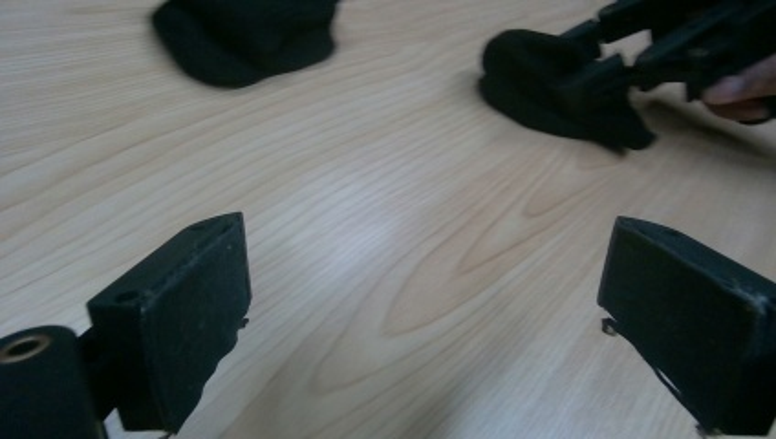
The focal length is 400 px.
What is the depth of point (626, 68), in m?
0.20
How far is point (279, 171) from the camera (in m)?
0.16
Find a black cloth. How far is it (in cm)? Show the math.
Location: (235, 41)
Edge pixels: (163, 43), (334, 43)
Size in pixels = 334 − 163 = 171 px
Real size ≈ 8.7 cm
Depth = focal length × real size / size in pixels = 400 × 8.7 / 171 = 20.4 cm
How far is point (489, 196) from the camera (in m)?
0.18
